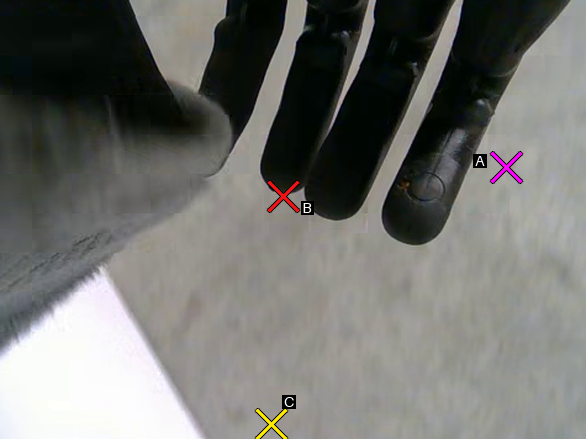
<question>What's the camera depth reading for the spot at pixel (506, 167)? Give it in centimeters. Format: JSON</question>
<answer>{"answer_cm": 68.7}</answer>
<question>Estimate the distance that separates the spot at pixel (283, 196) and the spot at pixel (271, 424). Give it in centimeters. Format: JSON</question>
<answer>{"answer_cm": 35.0}</answer>
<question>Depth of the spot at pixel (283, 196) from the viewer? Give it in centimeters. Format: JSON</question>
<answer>{"answer_cm": 77.3}</answer>
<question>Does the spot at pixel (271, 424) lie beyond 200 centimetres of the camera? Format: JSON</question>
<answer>{"answer": false}</answer>
